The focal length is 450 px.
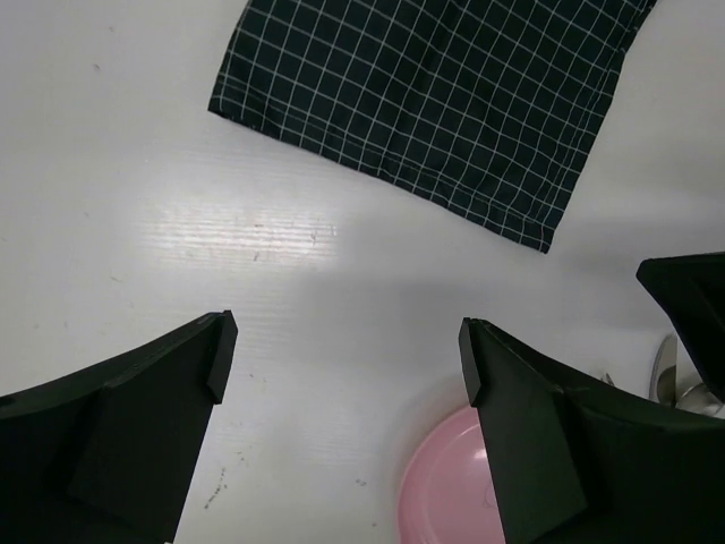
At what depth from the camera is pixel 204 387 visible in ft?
0.434

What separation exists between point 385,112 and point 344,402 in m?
0.236

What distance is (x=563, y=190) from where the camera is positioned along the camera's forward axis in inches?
14.30

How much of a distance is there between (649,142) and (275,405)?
380mm

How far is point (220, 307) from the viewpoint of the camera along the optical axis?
0.365m

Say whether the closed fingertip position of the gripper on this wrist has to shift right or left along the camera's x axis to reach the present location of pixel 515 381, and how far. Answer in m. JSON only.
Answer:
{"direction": "right", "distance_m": 0.042}

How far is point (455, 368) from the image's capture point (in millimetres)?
375

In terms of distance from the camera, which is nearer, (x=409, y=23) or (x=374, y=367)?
(x=409, y=23)

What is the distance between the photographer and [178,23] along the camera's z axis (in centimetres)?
34.7

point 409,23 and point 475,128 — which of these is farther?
point 475,128

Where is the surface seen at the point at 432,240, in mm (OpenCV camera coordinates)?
(57, -29, 366)

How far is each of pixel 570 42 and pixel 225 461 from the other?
443 millimetres

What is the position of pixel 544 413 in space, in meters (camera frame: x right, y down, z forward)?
(0.036, 0.027, 0.087)

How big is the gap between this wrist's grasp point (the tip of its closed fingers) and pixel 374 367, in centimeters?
23.1

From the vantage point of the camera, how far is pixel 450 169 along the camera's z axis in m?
0.352

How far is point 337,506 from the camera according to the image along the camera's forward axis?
1.246 feet

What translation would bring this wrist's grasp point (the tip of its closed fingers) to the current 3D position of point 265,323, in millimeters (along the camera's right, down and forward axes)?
(-74, 22, 217)

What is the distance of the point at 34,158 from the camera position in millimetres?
352

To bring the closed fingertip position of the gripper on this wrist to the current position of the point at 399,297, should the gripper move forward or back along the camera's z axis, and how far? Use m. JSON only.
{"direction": "forward", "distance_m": 0.219}

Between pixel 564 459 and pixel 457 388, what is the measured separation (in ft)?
1.009

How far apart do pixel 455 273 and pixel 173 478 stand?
11.44 inches

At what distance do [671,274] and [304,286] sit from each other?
249 millimetres

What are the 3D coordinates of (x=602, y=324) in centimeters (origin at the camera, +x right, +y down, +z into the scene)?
(20.4, 4.1, 37.7)

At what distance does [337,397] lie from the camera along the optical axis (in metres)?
0.373
